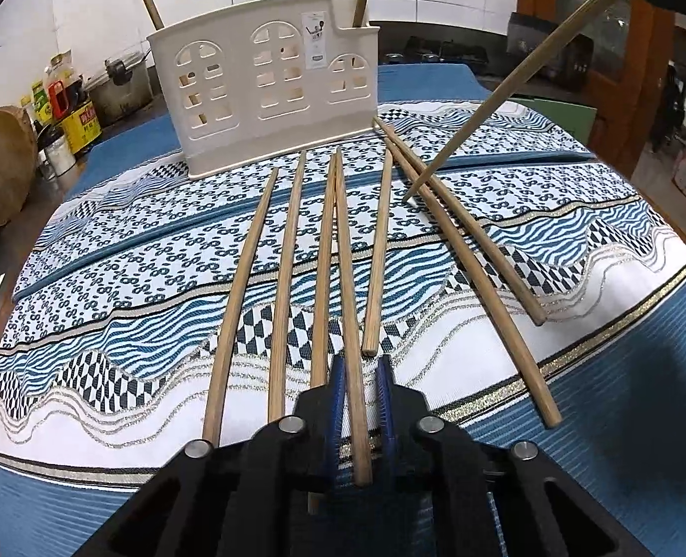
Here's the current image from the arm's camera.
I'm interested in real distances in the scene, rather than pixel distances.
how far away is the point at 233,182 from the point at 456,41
around 1219 millimetres
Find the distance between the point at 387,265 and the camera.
around 165 millimetres
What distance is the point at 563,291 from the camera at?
around 145 millimetres
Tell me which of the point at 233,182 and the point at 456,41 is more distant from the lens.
the point at 456,41
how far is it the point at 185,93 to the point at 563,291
around 300 millimetres
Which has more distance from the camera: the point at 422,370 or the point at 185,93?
the point at 185,93
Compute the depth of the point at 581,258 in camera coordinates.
around 157 millimetres
